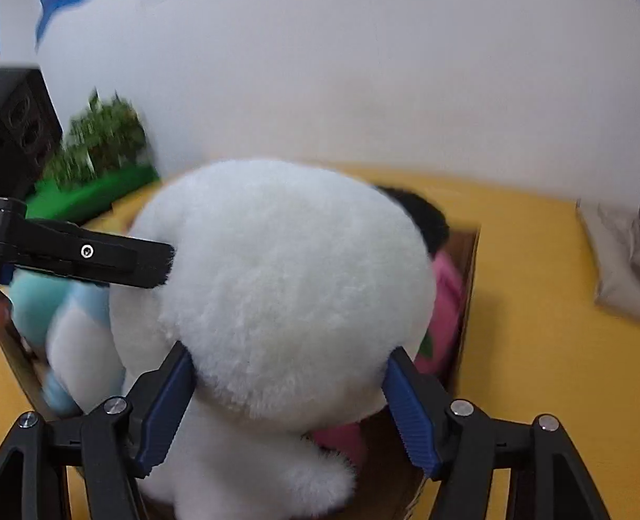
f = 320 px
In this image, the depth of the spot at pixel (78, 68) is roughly 1.070 m.
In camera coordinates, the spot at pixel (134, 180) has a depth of 1.124 m.
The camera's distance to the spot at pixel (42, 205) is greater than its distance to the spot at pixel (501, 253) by 0.508 m.
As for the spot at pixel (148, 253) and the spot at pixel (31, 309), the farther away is the spot at pixel (31, 309).
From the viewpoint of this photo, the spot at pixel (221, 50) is 0.774 m away.
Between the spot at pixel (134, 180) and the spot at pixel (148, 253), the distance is 1.267 m.
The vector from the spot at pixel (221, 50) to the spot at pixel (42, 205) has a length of 0.950 m.
